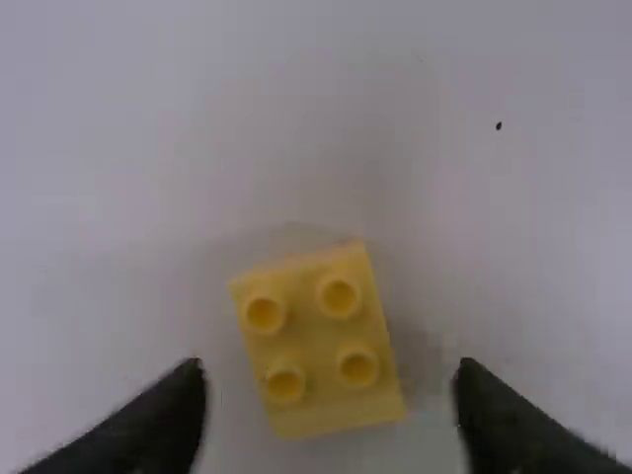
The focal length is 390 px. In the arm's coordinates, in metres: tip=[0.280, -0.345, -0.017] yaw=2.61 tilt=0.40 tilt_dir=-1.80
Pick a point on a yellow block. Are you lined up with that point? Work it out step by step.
Yellow block: at (318, 346)
Going straight down, the gripper lands at: (326, 380)
Gap right in the picture ≈ 0.000 m
Gap up in the picture ≈ 0.012 m
Picture right, in the arm's axes = (cos(yaw), sin(yaw)) = (cos(2.61), sin(2.61)) = (-0.862, 0.507)
Picture up, in the arm's axes = (-sin(yaw), cos(yaw)) = (-0.507, -0.862)
Move = gap right · picture right + gap up · picture up = 0.000 · (-0.862, 0.507) + 0.012 · (-0.507, -0.862) = (-0.006, -0.010) m
Target = tip + move = (0.280, -0.345) + (-0.006, -0.010) = (0.274, -0.355) m
Length of the move = √((-0.006)² + (-0.010)²) = 0.012 m
Lined up (within 0.02 m)? 0.012 < 0.02, so yes
